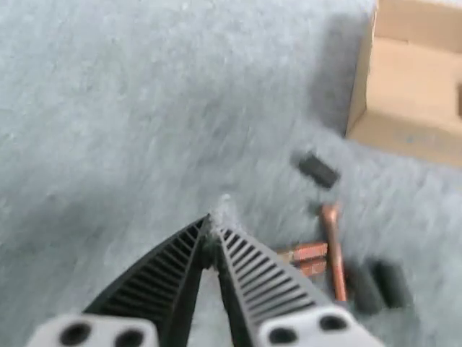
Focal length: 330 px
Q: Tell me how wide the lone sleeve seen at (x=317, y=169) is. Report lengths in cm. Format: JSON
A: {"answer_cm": 1.6}
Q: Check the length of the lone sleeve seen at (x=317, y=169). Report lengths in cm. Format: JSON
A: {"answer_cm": 3.3}
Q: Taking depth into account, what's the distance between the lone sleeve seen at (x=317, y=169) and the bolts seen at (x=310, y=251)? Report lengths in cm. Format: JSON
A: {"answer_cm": 6.7}
